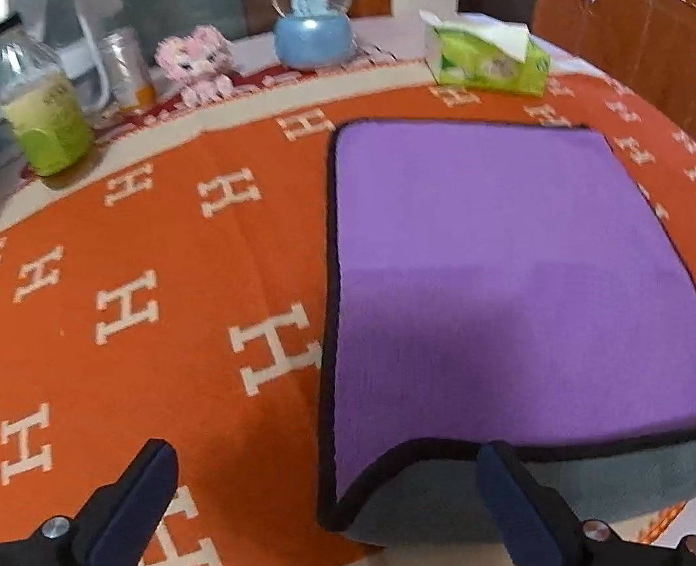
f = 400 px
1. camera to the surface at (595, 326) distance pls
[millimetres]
about 216 mm
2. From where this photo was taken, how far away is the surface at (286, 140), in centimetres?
about 34.9 cm
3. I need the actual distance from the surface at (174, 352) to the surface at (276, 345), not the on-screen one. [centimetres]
about 6.1 cm
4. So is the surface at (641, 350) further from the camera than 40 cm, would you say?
no
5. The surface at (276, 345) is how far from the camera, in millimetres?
about 217 mm
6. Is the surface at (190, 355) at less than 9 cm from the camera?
no
